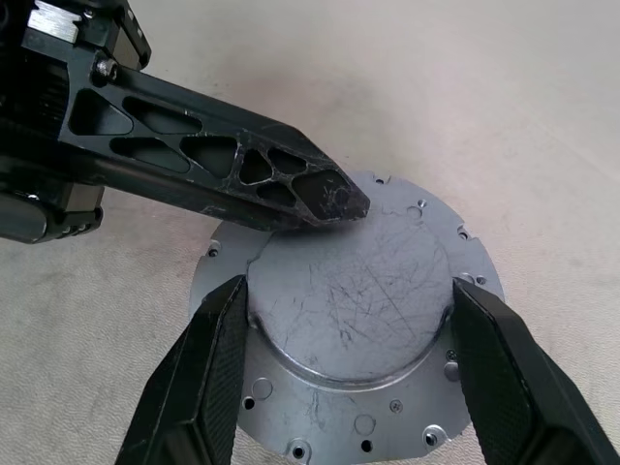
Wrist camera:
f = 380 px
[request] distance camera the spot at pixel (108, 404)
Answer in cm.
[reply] 12.9
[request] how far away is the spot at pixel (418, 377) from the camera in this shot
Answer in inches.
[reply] 3.7
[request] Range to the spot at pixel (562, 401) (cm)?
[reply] 6.3
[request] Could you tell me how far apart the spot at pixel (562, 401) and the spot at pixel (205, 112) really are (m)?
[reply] 0.087
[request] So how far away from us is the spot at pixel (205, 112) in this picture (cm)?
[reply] 8.5
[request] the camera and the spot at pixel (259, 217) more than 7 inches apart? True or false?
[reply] False.
